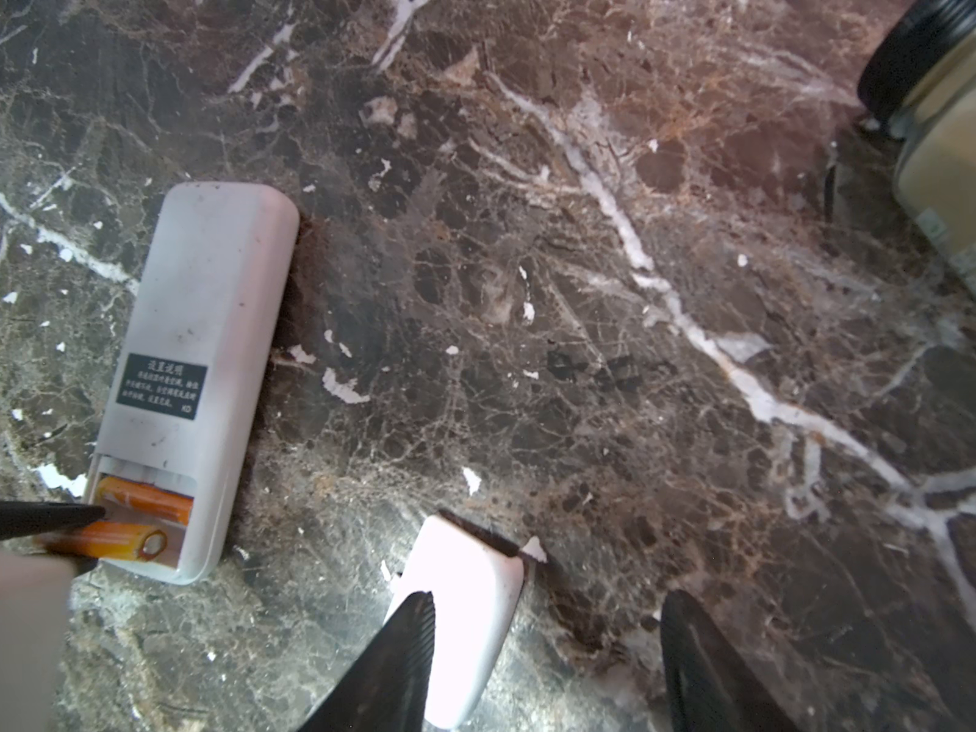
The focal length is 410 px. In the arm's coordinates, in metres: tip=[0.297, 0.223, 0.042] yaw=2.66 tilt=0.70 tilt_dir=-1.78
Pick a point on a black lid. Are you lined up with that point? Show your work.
Black lid: at (937, 24)
Spot straight below the gripper: (561, 582)
Offset right in the picture ≈ 0.090 m
Offset up in the picture ≈ 0.118 m
Picture right, in the arm's axes = (cos(yaw), sin(yaw)) = (cos(2.66), sin(2.66)) = (-0.886, 0.463)
Picture up, in the arm's axes = (-sin(yaw), cos(yaw)) = (-0.463, -0.886)
Move = offset right × picture right + offset up × picture up = 0.090 × (-0.886, 0.463) + 0.118 × (-0.463, -0.886) = (-0.134, -0.063) m
Goal = tip + move = (0.297, 0.223) + (-0.134, -0.063) = (0.163, 0.160) m
Length of the move = √((-0.134)² + (-0.063)²) = 0.148 m
Lined up (within 0.02 m)? 0.148 ≥ 0.02, so no
